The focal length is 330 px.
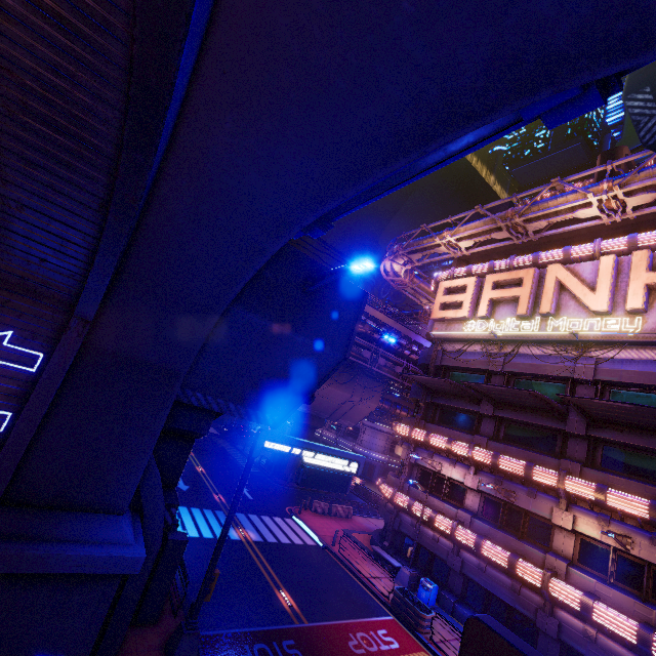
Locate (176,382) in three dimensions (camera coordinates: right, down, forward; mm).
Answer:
(-4267, 1548, 9258)

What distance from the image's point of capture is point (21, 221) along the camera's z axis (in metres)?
6.29

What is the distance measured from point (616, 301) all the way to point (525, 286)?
187 inches

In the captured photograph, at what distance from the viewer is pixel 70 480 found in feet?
26.0

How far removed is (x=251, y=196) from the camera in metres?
5.86

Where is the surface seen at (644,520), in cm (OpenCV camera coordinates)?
(1378, 838, 1430)

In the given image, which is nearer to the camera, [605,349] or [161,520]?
[161,520]

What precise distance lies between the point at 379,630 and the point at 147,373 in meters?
16.4

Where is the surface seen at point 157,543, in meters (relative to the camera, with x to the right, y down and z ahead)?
(-5.35, 6.76, 10.27)

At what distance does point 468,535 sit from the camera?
18.9m

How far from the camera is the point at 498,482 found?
766 inches

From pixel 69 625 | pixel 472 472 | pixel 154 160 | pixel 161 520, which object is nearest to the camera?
pixel 154 160

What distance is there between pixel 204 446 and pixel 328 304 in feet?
114

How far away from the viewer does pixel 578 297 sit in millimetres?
18484

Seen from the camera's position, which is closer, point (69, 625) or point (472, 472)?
point (69, 625)

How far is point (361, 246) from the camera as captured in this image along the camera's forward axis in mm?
78375

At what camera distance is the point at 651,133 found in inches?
251

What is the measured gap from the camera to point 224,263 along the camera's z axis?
758 cm

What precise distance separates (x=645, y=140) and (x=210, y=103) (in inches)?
322

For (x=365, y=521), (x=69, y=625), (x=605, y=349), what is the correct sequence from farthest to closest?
(x=365, y=521), (x=605, y=349), (x=69, y=625)

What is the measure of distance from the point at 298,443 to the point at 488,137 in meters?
11.4

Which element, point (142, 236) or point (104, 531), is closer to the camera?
point (142, 236)

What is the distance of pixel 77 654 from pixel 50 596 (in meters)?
1.63
